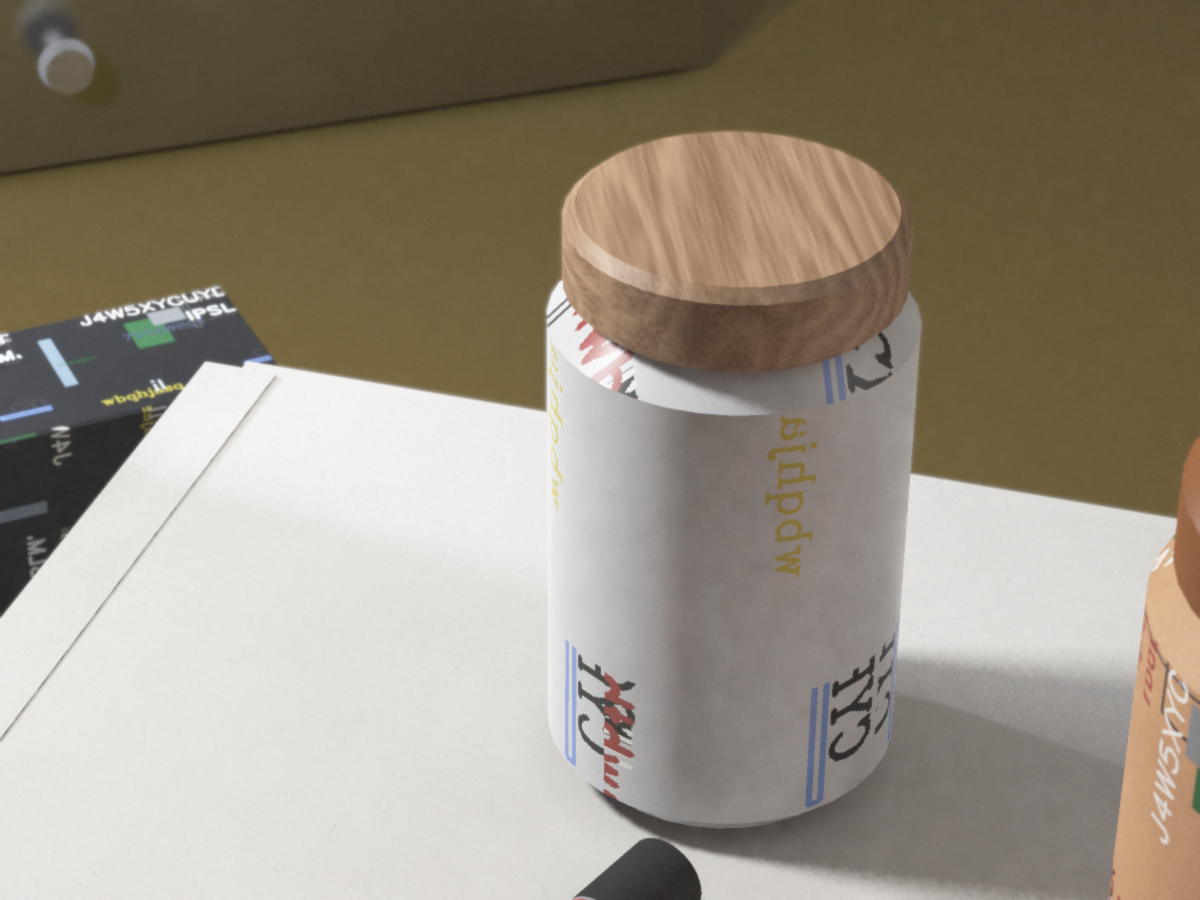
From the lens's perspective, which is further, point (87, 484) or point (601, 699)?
point (87, 484)

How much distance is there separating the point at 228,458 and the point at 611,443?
156 mm

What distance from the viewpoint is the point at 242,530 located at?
60.2cm

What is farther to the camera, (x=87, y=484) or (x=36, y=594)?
(x=87, y=484)

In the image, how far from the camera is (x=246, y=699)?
557 millimetres

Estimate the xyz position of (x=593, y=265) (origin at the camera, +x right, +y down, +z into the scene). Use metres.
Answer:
(-0.001, -0.028, 0.478)

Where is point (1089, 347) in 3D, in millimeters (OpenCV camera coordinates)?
(230, -48, 1466)

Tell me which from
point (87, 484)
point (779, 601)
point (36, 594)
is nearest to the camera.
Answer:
point (779, 601)

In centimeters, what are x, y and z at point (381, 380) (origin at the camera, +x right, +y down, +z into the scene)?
(-10.1, -3.2, 143.7)

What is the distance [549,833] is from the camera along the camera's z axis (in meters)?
0.526

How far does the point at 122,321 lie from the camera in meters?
0.931

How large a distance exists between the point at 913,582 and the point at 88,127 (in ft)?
3.518

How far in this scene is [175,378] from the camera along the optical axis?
904 mm

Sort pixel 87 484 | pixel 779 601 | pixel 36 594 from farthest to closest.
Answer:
pixel 87 484
pixel 36 594
pixel 779 601

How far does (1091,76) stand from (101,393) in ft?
3.049

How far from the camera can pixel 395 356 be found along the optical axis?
145.5cm

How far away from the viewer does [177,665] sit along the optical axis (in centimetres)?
56.5

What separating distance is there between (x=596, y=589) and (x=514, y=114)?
3.865ft

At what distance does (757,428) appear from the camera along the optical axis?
1.566 ft

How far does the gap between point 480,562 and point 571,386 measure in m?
0.109

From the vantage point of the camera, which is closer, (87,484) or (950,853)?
(950,853)

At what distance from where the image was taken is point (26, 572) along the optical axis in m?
0.900

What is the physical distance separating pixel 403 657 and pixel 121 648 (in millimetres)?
52
